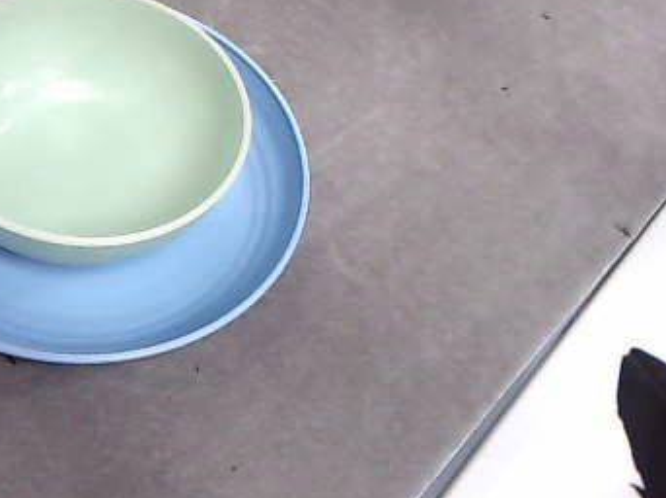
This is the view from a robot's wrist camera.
For the fingertips to be even with the plate @ (244, 263), the arm must advance 256 mm.
Measured along the approach axis, the fingertips are short of the bowl @ (80, 119) by 306 mm.
Centering the tool tip on the bowl @ (80, 119) calls for a sideways translation of 105 mm left.
